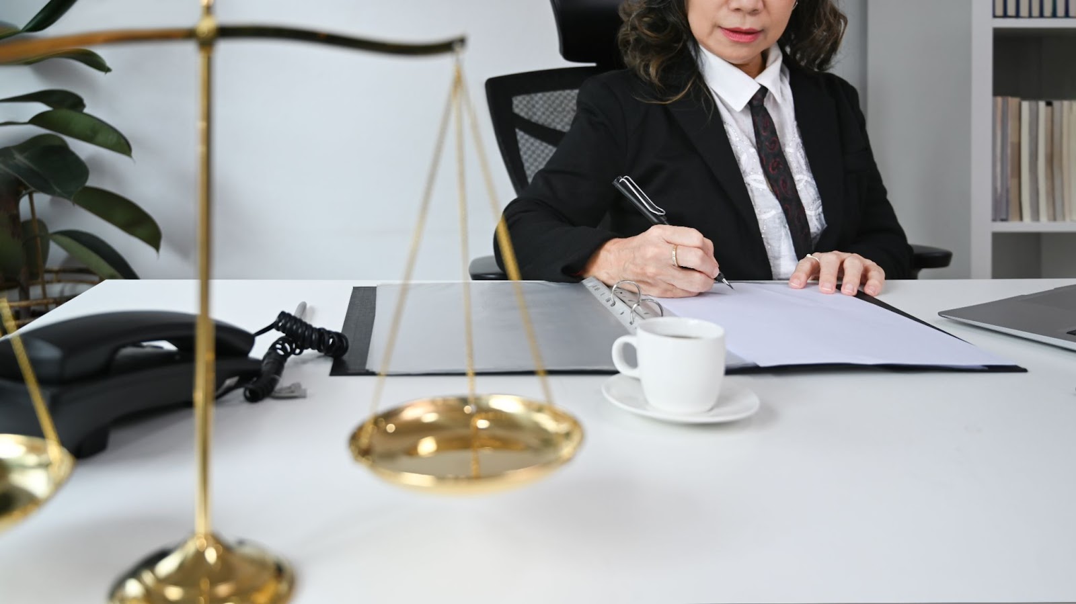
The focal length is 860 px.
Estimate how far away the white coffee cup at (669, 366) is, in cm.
62.1
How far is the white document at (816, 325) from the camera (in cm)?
89.5
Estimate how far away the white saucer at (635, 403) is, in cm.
65.4
